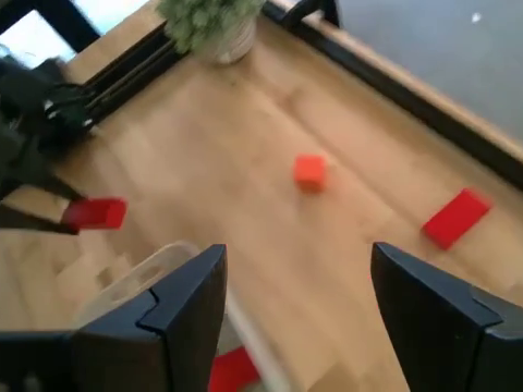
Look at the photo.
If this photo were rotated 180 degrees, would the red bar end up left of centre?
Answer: yes
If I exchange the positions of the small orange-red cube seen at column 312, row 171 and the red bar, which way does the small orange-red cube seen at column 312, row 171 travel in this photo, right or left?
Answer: right
